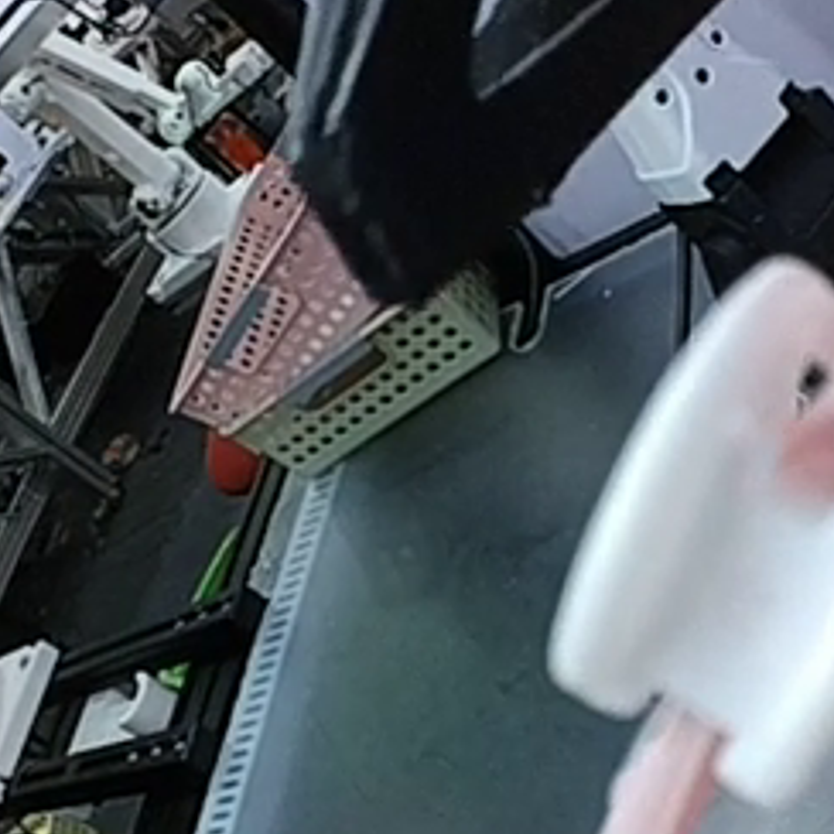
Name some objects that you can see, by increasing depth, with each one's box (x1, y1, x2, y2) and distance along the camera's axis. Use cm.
1. pink plastic piece: [174, 161, 393, 434]; 73.2 cm
2. light green plastic basket: [232, 270, 502, 475]; 77.4 cm

